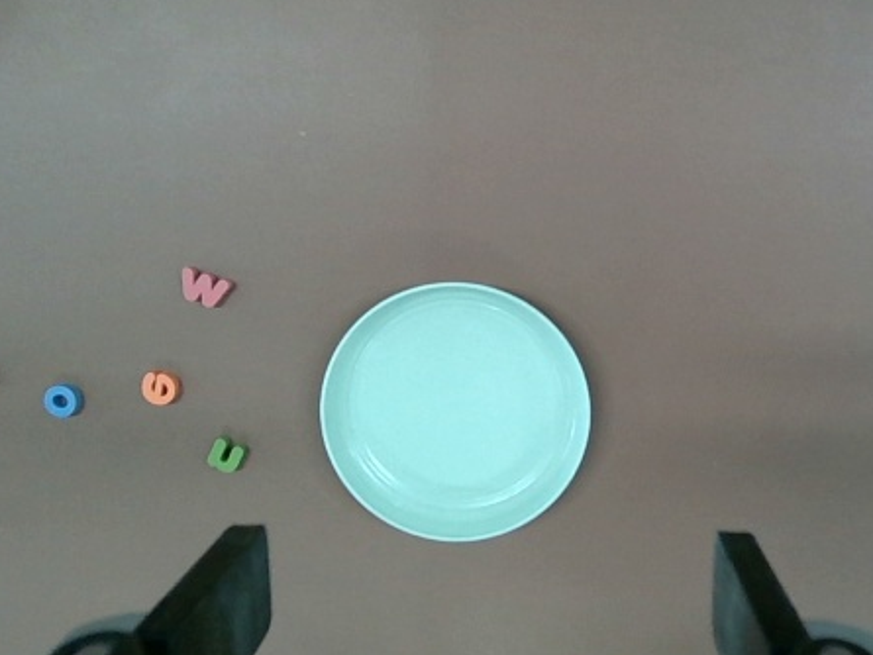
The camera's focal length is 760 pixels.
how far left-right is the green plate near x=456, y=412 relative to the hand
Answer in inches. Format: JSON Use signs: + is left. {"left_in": 2.2}
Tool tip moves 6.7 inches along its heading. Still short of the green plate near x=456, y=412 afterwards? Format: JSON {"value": true}
